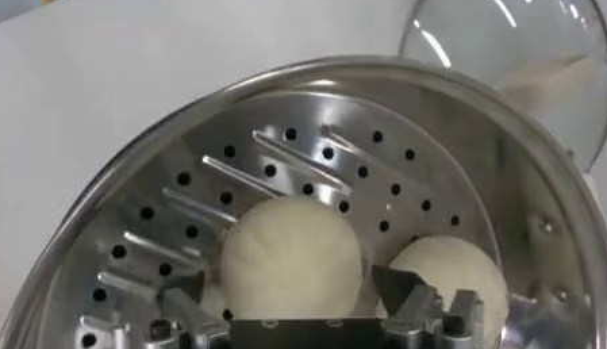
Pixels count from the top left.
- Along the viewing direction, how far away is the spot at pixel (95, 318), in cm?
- approx. 23 centimeters
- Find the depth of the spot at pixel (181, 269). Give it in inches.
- approx. 9 inches
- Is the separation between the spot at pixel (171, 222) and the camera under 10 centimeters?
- nope
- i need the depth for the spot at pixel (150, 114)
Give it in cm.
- approx. 35 centimeters
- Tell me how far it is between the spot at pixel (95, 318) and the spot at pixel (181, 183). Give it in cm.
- approx. 9 centimeters
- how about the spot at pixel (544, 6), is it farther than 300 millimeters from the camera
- yep
